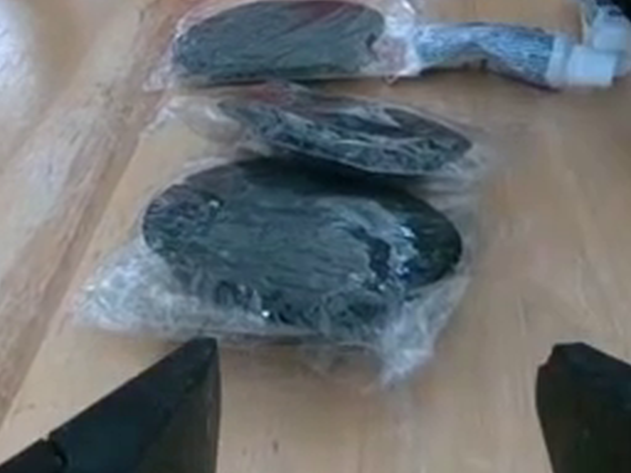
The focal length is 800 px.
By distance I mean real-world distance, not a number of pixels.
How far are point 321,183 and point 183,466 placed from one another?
0.18 m

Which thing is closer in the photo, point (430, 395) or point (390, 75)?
point (430, 395)

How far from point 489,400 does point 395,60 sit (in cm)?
17.9

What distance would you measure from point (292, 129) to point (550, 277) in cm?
9.6

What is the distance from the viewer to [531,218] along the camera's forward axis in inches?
11.06

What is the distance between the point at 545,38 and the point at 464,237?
5.54 inches

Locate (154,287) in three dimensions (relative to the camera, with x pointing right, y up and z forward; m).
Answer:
(-0.045, -0.014, 0.225)

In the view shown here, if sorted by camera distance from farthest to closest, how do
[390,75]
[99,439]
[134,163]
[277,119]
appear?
[390,75]
[134,163]
[277,119]
[99,439]

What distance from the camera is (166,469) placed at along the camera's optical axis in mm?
79

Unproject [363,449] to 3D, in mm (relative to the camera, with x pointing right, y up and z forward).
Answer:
(12, -54, 206)

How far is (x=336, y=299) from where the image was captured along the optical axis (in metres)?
0.21

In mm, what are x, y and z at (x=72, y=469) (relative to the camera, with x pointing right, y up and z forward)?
(-21, -20, 69)

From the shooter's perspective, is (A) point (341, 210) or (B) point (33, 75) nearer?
(A) point (341, 210)

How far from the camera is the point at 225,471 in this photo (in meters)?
0.20

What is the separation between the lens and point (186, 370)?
9.5 cm

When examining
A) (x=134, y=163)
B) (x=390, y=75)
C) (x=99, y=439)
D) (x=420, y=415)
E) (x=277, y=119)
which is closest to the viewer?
(x=99, y=439)

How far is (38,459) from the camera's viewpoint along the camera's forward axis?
7.1 centimetres

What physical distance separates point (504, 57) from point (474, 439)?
191 mm

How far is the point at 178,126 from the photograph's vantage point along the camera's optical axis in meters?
0.33

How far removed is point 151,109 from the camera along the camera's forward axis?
0.34m

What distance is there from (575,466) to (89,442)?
2.23 inches

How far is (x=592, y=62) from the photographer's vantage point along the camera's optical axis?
340 millimetres

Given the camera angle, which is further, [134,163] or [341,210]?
[134,163]
